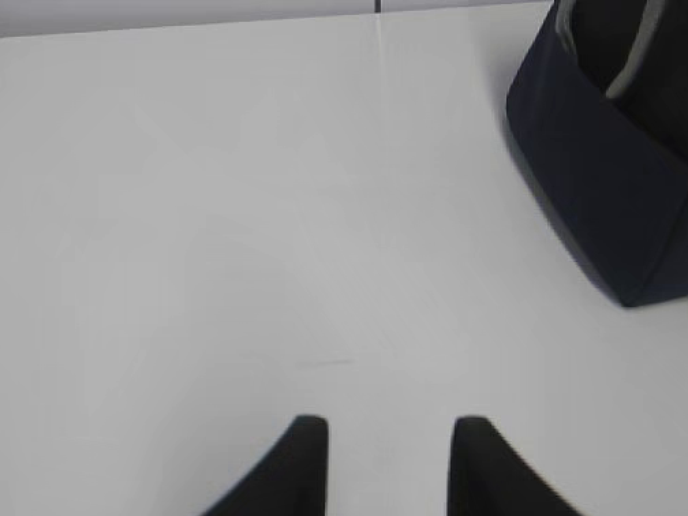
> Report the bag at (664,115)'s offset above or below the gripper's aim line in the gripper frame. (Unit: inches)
Move 1.4 in up.
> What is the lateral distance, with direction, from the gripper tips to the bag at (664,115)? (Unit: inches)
Roughly 6.0 in right.
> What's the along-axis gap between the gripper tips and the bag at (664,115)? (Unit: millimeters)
289 mm forward.
